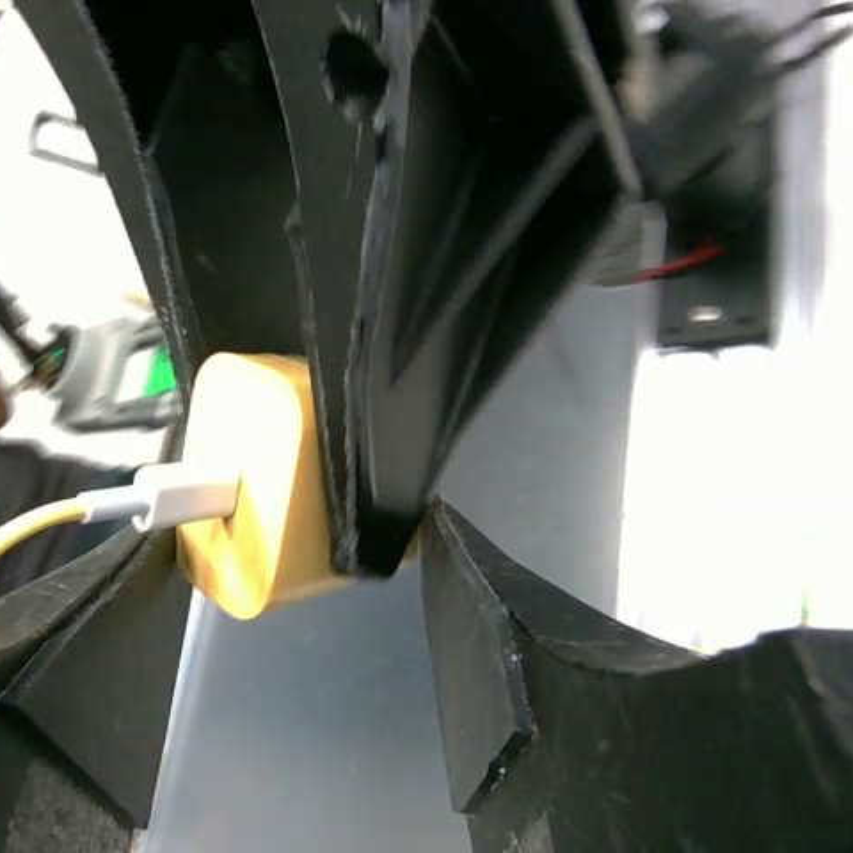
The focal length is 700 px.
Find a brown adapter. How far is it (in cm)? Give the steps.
Position in the image: (256, 560)
Edges: (225, 354), (271, 608)
Span in pixels = √((271 - 225)² + (608 - 354)²) = 258 px
Actual span ≈ 4.1 cm
Distance = focal length × actual span / span in pixels = 700 × 4.1 / 258 = 11.1 cm
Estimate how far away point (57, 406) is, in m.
0.938
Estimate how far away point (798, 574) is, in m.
0.351
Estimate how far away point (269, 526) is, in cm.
10.9
